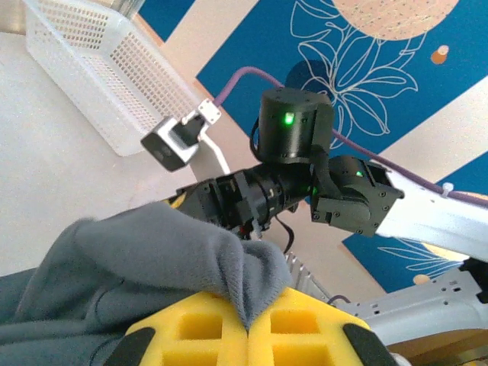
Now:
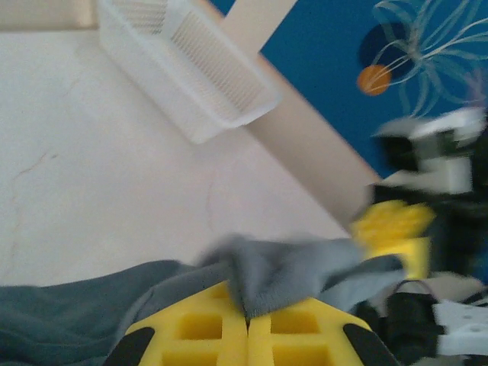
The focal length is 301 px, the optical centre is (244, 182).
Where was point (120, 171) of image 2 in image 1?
[27, 173]
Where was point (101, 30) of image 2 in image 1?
[28, 34]
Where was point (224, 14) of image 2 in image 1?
[164, 40]
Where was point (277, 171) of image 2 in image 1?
hidden
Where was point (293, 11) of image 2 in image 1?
[228, 42]
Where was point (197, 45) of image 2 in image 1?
[135, 64]
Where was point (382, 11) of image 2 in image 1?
[306, 49]
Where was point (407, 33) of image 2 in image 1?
[327, 71]
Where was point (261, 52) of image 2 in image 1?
[197, 77]
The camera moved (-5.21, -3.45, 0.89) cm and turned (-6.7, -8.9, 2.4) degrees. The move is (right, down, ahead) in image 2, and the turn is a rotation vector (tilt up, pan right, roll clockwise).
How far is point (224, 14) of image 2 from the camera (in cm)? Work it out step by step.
Match in image 1: (164, 40)
Lens distortion: small
Without the rotation = (164, 40) rotated by (6.7, 8.9, -2.4) degrees = (202, 2)
Shift in x = 202 − 224 = -22 px
Pixels from centre = 202 − 244 = -42 px
Depth = (focal length × move right − pixels from centre × move ahead) / shift = (301 × (-5.21) − (-42) × 0.89) / (-22) = (-1568.21 − (-37.38)) / (-22) = -1530.83 / (-22) = 69.6 cm
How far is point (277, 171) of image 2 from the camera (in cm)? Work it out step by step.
Match in image 1: hidden, so can't triangulate
Depth by eye ≈ 68.8 cm
